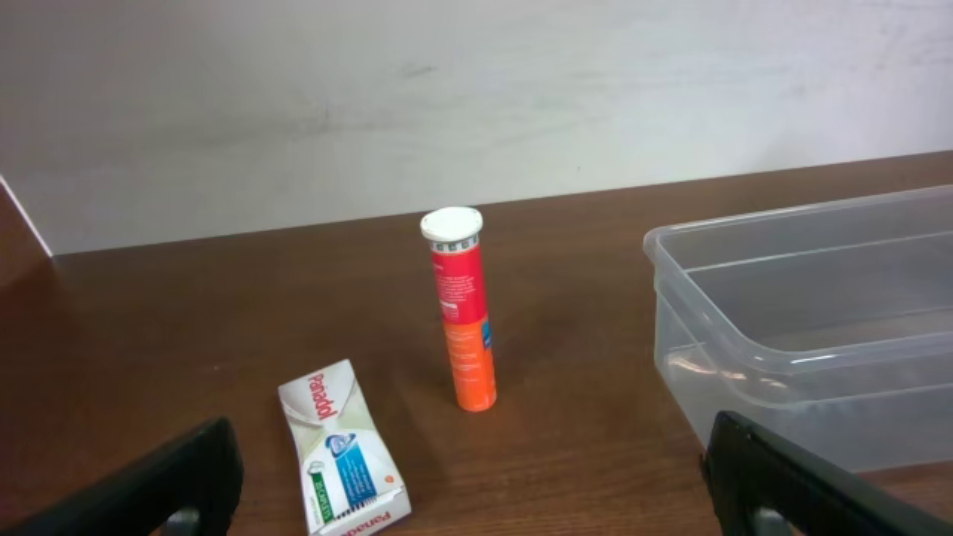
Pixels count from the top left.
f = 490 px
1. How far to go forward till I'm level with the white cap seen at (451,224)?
7.1 in
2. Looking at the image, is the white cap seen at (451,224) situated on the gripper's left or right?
left
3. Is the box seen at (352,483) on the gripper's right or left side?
left
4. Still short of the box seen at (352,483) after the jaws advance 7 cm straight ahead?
yes
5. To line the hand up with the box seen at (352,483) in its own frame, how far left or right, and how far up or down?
left: 2.5 in, down: 5.4 in
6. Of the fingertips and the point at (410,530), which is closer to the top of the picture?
the fingertips
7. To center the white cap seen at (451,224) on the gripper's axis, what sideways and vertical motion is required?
left: 0.6 in, down: 0.9 in
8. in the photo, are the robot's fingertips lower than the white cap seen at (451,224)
yes
